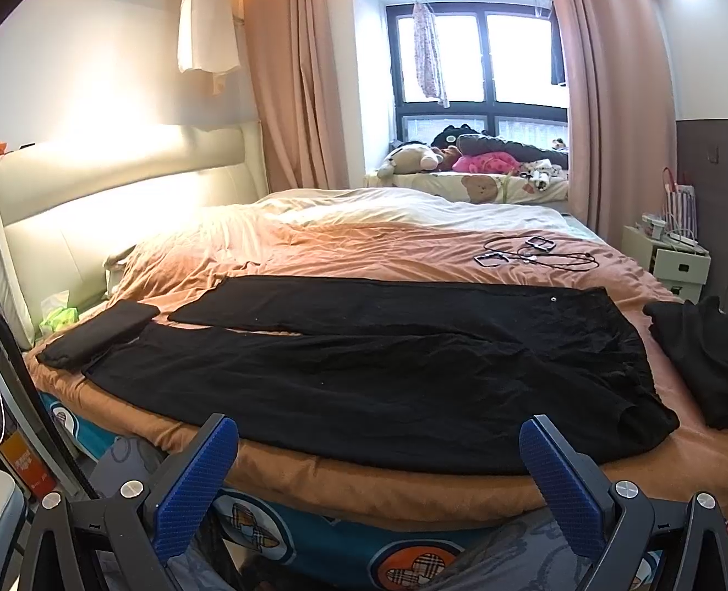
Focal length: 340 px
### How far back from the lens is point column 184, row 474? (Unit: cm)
About 7.3 cm.

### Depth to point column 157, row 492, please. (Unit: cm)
About 6.4 cm.

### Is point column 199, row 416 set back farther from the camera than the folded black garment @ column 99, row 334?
No.

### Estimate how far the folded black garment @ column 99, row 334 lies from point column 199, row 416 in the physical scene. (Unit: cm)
About 31.1 cm.

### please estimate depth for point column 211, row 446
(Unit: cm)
About 8.7 cm.

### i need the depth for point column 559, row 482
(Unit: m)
About 0.075 m.

